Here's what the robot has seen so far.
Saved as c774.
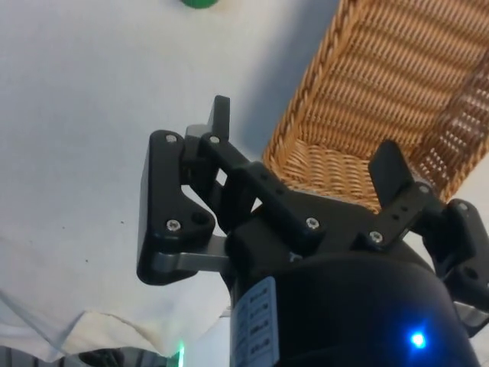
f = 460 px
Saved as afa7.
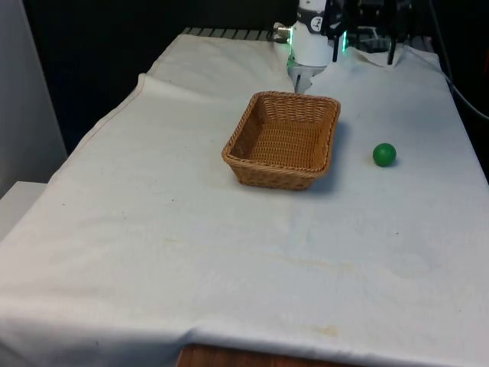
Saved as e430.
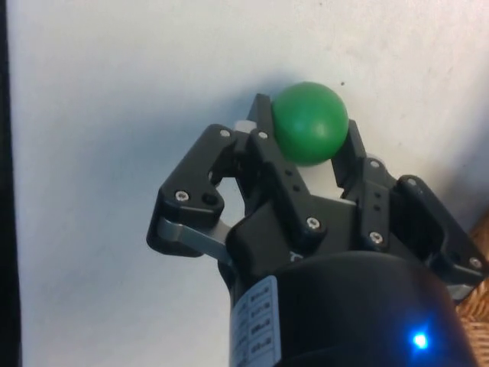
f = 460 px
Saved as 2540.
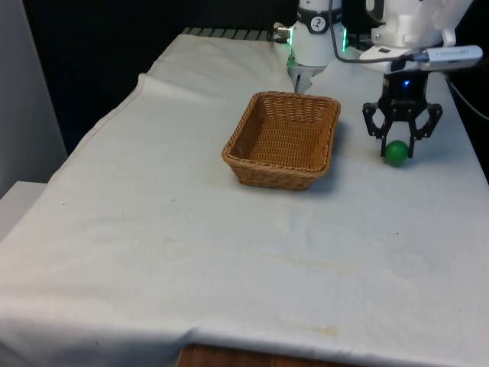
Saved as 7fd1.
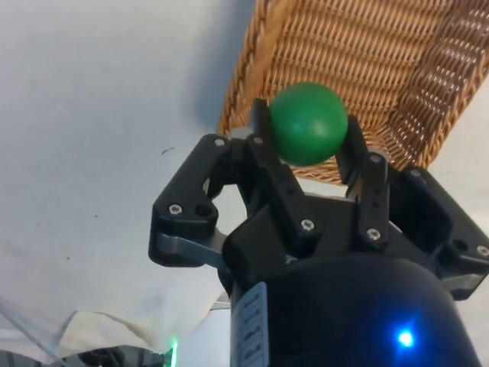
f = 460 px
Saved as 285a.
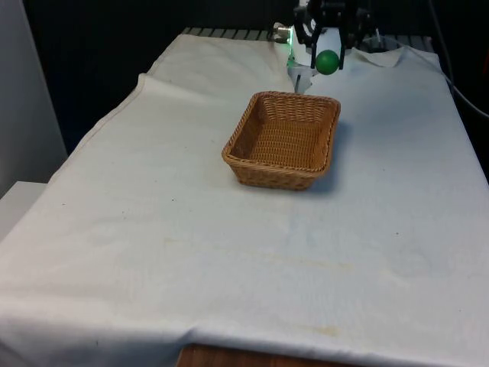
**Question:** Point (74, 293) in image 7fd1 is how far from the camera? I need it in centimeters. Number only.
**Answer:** 63.0

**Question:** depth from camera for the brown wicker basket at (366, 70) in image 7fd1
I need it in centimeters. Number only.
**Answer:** 41.6

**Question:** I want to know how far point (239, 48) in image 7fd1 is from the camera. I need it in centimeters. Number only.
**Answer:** 41.3

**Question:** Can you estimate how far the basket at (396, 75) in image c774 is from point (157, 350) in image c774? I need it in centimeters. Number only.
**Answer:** 49.5

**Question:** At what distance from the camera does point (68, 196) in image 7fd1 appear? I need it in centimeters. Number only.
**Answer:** 52.3

